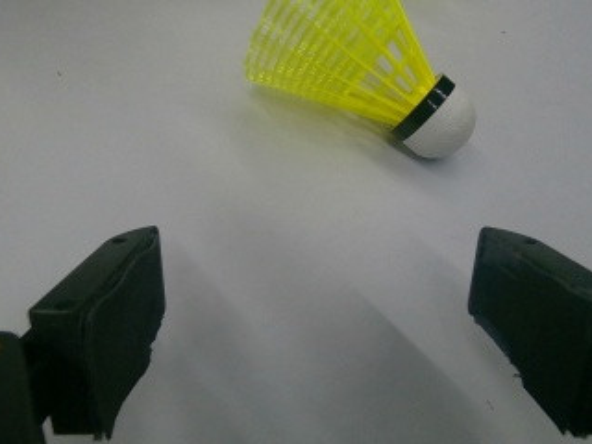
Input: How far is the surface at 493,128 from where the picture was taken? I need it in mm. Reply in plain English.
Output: The z-distance from the camera to the surface at 493,128 is 172 mm.
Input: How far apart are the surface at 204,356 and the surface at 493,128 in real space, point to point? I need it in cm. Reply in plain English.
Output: A straight line from the surface at 204,356 to the surface at 493,128 would be 14.7 cm long.
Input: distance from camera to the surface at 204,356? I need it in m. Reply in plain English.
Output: In this image, the depth of the surface at 204,356 is roughly 0.105 m.
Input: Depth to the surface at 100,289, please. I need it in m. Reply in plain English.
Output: The camera sees the surface at 100,289 at a depth of 0.064 m.
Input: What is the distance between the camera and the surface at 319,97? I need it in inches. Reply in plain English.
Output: Relative to the camera, the surface at 319,97 sits at a depth of 5.7 in.
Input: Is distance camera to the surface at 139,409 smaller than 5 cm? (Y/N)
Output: N.
